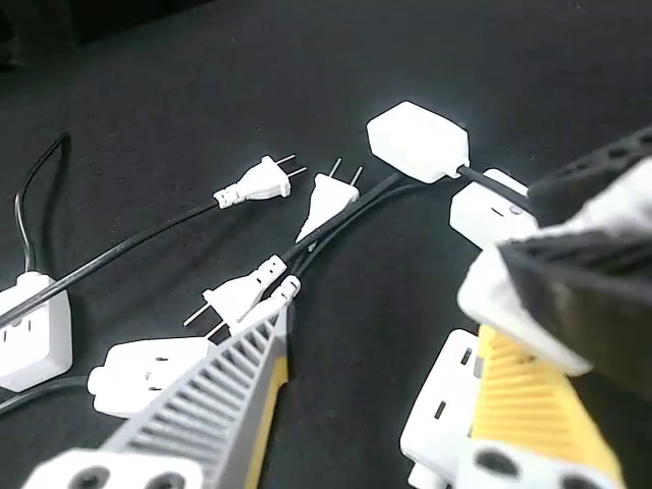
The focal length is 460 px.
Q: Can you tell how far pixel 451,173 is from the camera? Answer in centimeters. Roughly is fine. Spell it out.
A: twenty-three centimetres
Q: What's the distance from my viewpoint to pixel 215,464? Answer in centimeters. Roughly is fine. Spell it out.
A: eight centimetres
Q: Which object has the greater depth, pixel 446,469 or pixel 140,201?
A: pixel 140,201
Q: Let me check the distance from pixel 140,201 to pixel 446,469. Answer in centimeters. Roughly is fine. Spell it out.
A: twenty-two centimetres
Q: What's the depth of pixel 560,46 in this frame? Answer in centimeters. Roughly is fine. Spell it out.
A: thirty centimetres
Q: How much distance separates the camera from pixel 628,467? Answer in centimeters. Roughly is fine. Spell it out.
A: sixteen centimetres
